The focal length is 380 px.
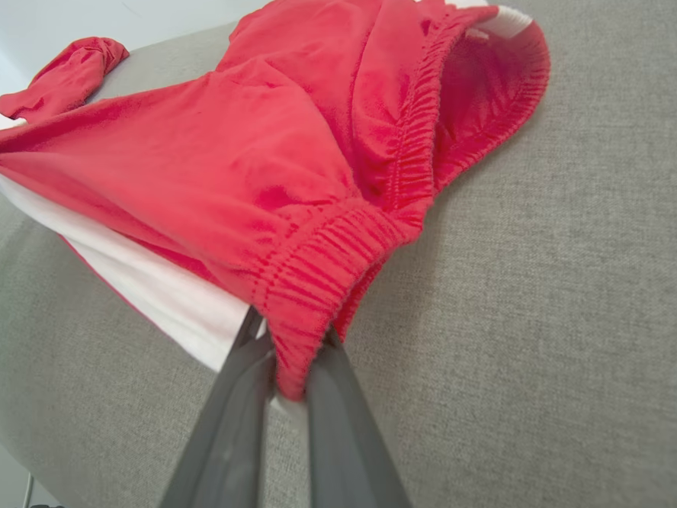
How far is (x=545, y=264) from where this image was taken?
14.2cm

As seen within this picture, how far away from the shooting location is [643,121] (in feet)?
0.54

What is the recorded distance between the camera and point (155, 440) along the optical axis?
0.503 ft

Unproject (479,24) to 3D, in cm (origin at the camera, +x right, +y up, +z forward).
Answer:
(6.1, 10.0, 17.4)

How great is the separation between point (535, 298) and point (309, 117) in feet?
0.42

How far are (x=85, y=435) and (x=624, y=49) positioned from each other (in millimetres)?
328

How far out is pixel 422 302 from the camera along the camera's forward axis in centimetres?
14.6

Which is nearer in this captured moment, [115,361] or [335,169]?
[335,169]

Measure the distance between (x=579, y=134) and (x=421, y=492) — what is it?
0.16 meters

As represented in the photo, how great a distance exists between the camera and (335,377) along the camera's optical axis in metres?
0.07

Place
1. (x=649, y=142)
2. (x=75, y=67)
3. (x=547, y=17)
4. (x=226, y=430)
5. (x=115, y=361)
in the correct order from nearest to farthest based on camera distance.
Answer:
(x=226, y=430)
(x=649, y=142)
(x=115, y=361)
(x=547, y=17)
(x=75, y=67)

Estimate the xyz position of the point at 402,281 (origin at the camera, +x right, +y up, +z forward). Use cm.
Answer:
(2.6, -1.1, 15.3)

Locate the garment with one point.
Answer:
[239, 152]

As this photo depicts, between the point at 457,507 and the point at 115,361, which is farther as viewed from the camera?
the point at 115,361

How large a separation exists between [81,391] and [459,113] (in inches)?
9.54

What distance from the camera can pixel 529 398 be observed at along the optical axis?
0.12 m

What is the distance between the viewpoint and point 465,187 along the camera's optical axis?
172 millimetres

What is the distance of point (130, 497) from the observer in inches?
5.67
